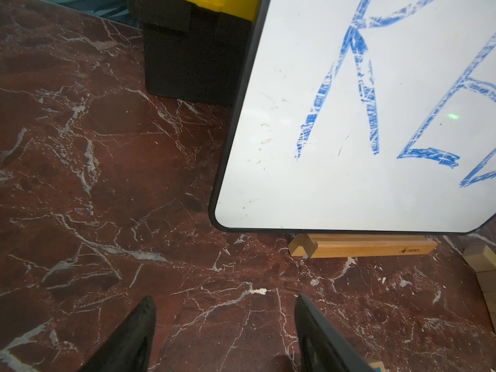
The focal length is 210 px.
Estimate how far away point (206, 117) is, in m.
0.33
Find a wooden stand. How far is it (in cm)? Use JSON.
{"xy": [321, 245], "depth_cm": 21.1}
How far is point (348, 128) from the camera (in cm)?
16.3
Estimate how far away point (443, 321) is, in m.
0.29
